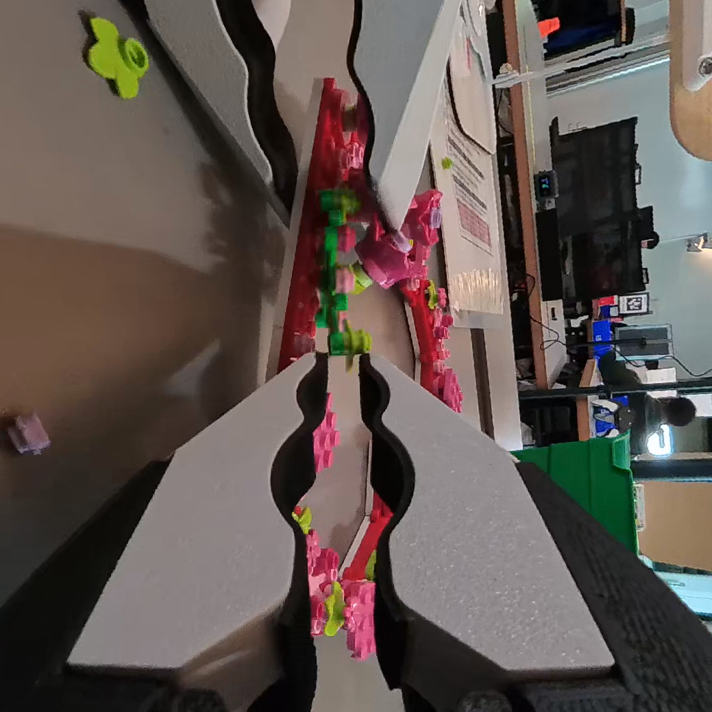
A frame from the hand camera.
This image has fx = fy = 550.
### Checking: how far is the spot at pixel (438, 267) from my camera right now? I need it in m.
roughly 0.358 metres

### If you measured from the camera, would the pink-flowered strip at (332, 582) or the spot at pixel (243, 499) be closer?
the spot at pixel (243, 499)

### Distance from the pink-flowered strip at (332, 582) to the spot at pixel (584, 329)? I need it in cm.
roughly 402.2 centimetres

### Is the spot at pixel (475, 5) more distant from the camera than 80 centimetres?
no

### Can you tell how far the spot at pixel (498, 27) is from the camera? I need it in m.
roughly 1.619 metres

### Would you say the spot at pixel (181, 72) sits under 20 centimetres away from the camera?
yes

